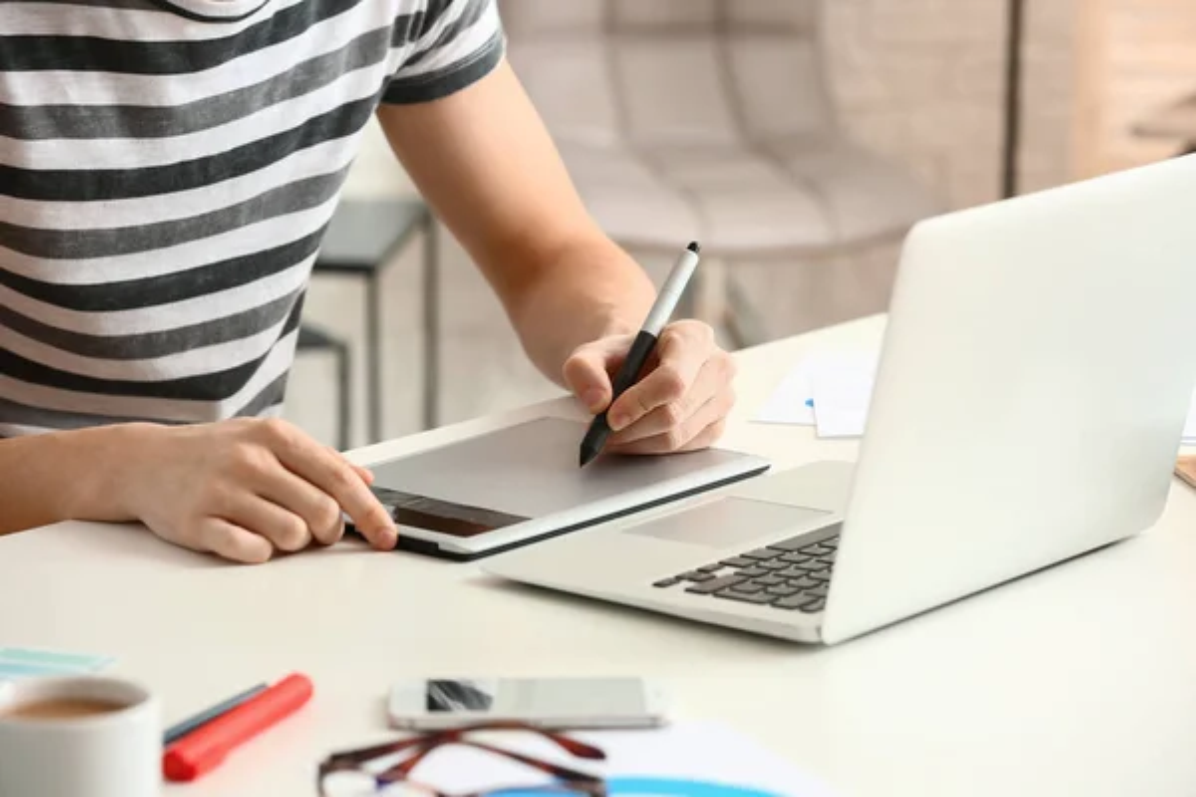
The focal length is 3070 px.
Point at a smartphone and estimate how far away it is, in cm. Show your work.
Location: (527, 702)
Edges: (389, 702), (664, 702)
Apparent span = 664 - 389 = 275 px
Physical span ~ 12.5 cm
Depth = focal length * physical span / apparent span = 3070 * 12.5 / 275 = 139.5 cm
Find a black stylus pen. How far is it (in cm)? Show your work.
Location: (644, 345)
Edges: (583, 467), (696, 242)
Apparent span = sqrt((696 - 583)**2 + (467 - 242)**2) = 252 px
Physical span ~ 15.0 cm
Depth = focal length * physical span / apparent span = 3070 * 15.0 / 252 = 182.7 cm
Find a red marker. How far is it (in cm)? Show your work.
Location: (234, 730)
Edges: (164, 774), (309, 680)
Apparent span = sqrt((309 - 164)**2 + (774 - 680)**2) = 173 px
Physical span ~ 7.7 cm
Depth = focal length * physical span / apparent span = 3070 * 7.7 / 173 = 136.6 cm
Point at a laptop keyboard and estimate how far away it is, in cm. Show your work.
Location: (770, 574)
Edges: (654, 586), (834, 564)
Apparent span = sqrt((834 - 654)**2 + (586 - 564)**2) = 181 px
Physical span ~ 9.1 cm
Depth = focal length * physical span / apparent span = 3070 * 9.1 / 181 = 154.3 cm
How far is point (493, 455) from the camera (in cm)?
179.7
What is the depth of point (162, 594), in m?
1.559
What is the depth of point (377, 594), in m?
1.559
